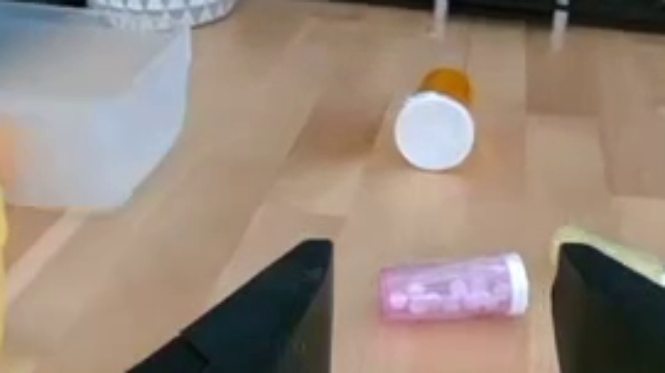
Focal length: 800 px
> What does the white cap near 435,128 measure across?
Edge to edge, the white cap near 435,128 spans 45 millimeters.
> Say which is more distant from the camera: the purple bottle or the white cap near 435,128.
Between the purple bottle and the white cap near 435,128, the one lying at greater depth is the white cap.
